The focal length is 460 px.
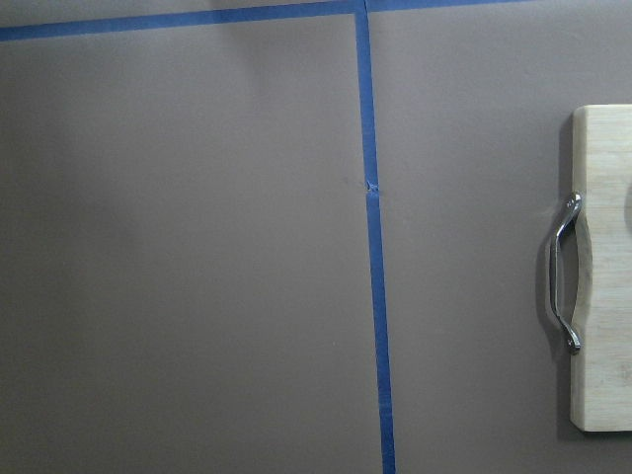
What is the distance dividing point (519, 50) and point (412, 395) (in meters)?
0.270

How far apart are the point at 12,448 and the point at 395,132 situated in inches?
15.31

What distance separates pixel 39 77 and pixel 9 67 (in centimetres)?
2.4

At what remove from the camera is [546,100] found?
33.8 cm

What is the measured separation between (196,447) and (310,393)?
100 mm

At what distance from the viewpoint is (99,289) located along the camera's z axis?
0.354 m

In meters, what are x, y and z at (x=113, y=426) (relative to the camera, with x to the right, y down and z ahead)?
(-0.159, 0.146, 0.359)

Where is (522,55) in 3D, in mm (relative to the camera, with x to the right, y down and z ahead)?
(152, -135, 337)

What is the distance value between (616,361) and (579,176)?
13.8cm

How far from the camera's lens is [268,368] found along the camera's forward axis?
0.354 metres

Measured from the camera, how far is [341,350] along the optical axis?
352 mm

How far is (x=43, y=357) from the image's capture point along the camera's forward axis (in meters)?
0.358

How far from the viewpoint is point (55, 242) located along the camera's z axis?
353 mm

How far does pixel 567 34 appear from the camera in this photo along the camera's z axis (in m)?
0.335

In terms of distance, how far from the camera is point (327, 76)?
341 millimetres

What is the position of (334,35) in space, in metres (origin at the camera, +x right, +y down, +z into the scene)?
(0.013, -0.151, 0.339)

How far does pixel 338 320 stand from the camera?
0.351 metres

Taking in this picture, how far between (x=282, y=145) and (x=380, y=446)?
0.797 feet
